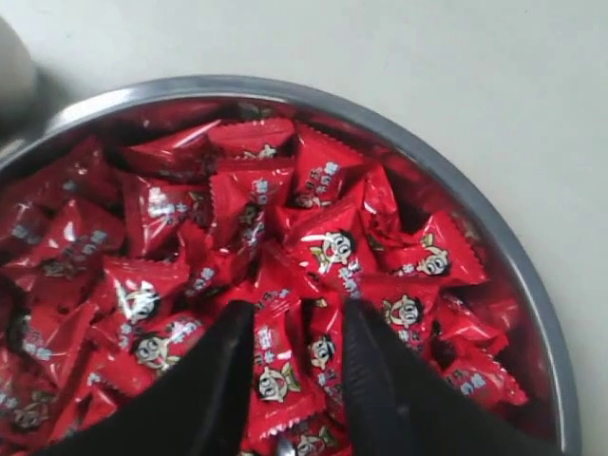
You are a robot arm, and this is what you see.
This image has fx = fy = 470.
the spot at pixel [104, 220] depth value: 164 millimetres
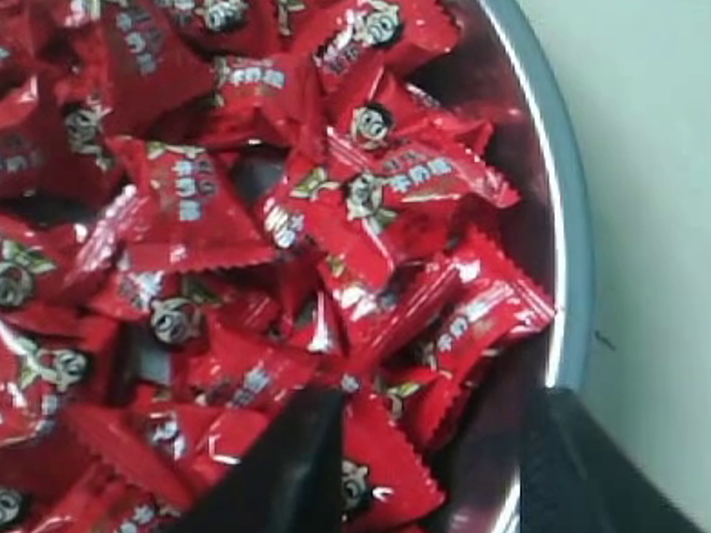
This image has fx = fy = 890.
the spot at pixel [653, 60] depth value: 238 millimetres
